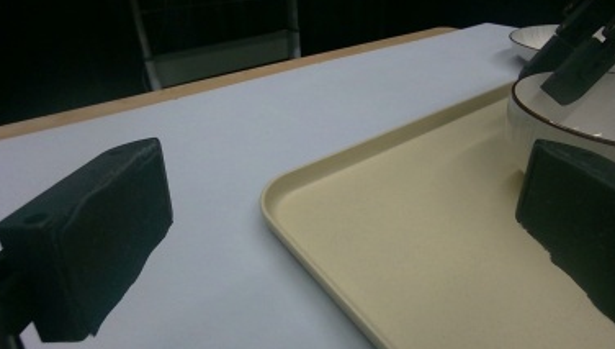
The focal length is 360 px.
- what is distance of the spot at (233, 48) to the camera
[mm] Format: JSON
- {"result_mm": 1782}
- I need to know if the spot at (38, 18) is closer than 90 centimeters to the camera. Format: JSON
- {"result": false}
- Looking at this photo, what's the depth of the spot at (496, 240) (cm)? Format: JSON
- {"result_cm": 19.9}
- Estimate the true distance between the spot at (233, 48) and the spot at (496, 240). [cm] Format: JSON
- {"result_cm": 178.5}
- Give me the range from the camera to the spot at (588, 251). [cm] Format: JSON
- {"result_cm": 6.7}
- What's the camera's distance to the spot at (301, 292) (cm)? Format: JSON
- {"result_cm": 17.8}
